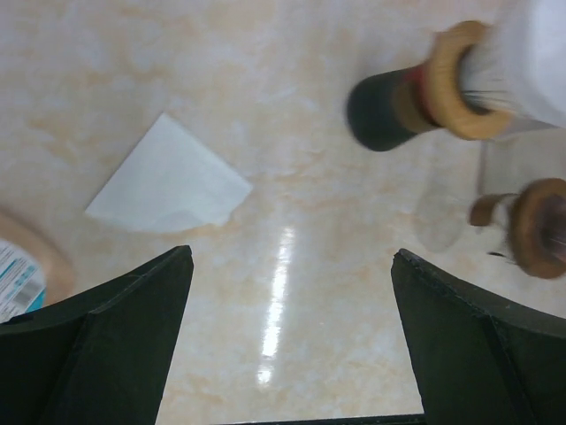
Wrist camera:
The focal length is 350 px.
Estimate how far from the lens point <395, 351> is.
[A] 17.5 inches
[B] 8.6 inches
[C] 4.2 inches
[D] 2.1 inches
A

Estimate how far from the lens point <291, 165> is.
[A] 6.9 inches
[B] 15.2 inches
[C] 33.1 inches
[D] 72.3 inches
B

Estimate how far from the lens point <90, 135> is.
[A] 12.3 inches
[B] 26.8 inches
A

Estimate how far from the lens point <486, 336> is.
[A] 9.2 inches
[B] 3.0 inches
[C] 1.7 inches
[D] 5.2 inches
B

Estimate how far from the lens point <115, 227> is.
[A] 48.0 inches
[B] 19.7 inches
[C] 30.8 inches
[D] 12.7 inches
D

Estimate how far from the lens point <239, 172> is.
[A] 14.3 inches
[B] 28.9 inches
A

